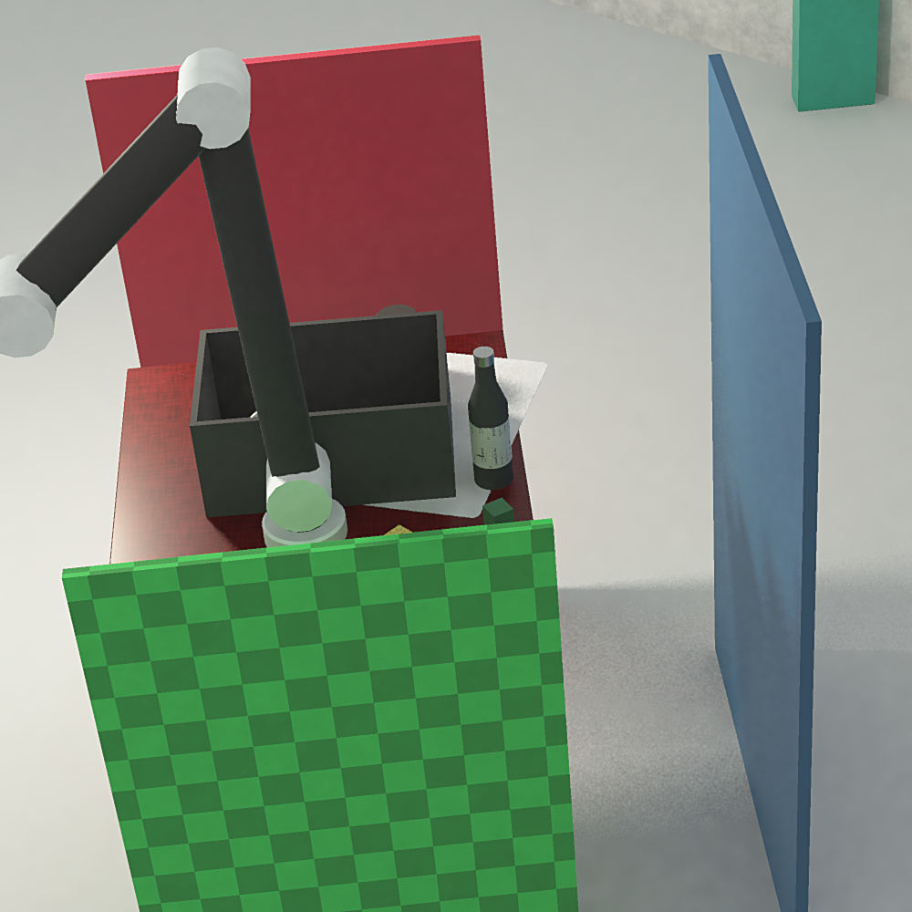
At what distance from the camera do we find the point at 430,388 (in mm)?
3554

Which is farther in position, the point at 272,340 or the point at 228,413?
the point at 228,413

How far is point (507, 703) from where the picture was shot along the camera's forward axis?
312.3cm

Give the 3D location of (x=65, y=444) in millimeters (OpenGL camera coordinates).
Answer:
(-859, 25, -4902)

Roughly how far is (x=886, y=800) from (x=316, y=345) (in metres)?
1.28

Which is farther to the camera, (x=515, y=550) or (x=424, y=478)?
(x=424, y=478)

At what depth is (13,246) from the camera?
18.455 feet

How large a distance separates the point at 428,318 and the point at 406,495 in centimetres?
29.7

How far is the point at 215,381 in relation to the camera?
3.53 metres

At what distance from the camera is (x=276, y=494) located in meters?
3.21

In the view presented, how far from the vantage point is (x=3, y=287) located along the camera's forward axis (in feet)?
9.26

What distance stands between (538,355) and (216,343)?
1652 millimetres

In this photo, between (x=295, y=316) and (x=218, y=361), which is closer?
(x=218, y=361)

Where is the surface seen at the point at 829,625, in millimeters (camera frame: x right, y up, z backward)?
(707, -320, -4224)

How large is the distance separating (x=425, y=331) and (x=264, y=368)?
45.2cm

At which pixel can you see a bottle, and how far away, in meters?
(489, 426), 3.306 meters

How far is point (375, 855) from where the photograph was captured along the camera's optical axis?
3.28m

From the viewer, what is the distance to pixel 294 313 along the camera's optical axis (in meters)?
3.95
